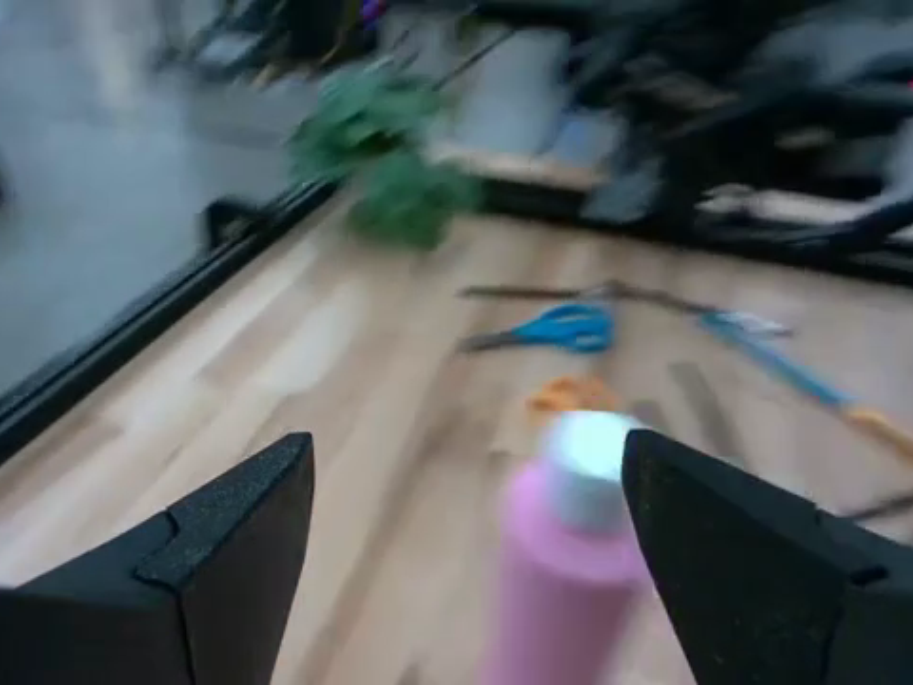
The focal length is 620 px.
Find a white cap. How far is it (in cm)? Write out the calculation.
Pixel: (588, 434)
Edges: (574, 527), (597, 412)
Apparent size = √((597 - 574)² + (527 - 412)²) = 117 px
Actual size ≈ 3.3 cm
Depth = focal length · actual size / apparent size = 620 · 3.3 / 117 = 17.5 cm
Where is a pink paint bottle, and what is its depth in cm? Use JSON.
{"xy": [571, 567], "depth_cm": 16.7}
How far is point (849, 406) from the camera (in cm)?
41.6
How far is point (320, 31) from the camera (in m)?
4.140
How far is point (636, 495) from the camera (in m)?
0.101
